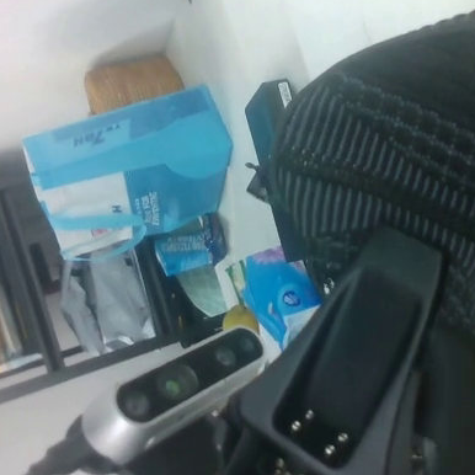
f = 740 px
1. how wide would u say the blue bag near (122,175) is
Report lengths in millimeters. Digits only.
208
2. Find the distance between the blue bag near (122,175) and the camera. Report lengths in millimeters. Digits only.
1150
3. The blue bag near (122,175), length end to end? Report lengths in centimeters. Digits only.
30
